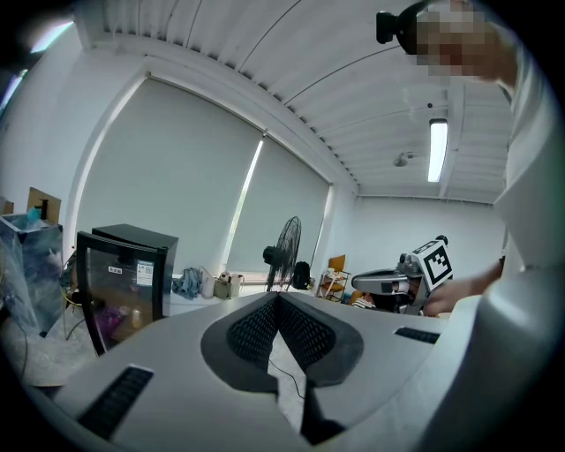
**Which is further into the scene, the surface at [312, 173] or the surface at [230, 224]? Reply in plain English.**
The surface at [312, 173] is more distant.

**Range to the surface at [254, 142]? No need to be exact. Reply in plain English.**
That's 160 cm.

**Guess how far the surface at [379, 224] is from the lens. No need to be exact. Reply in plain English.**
283 cm or so.

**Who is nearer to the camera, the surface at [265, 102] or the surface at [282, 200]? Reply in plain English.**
The surface at [265, 102], by the look of it.

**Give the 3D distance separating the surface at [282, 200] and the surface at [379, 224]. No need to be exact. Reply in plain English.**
Around 253 cm.

